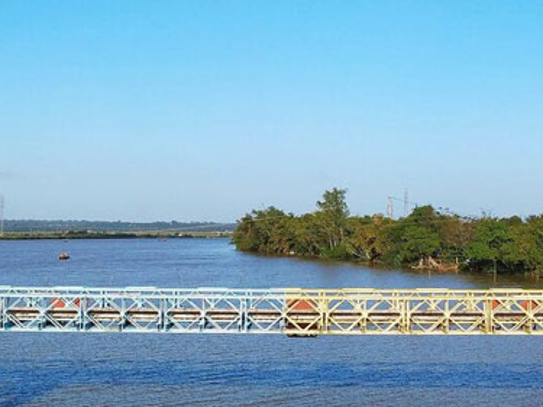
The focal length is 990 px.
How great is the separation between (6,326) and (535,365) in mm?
28044

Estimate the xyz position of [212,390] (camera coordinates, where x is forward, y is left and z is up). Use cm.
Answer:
(4289, 260, -815)

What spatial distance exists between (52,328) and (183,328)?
4713 mm

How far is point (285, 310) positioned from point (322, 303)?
1362 millimetres

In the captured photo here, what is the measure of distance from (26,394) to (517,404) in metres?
20.7

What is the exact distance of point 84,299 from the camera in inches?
1450

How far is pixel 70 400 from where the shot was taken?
40.9 metres

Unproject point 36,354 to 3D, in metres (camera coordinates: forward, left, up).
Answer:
(53.65, 12.84, -8.26)

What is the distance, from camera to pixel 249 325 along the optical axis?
1461 inches

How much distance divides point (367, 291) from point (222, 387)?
31.1 feet

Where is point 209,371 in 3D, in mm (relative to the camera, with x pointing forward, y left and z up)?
(47660, 3027, -8150)

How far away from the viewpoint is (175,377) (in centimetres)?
4606

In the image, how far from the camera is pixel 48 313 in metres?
36.7

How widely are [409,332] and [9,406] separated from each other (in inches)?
652

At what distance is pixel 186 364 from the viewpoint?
163ft

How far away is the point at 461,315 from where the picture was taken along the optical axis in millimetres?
38192

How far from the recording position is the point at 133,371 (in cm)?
4789

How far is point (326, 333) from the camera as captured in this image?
35.7 metres
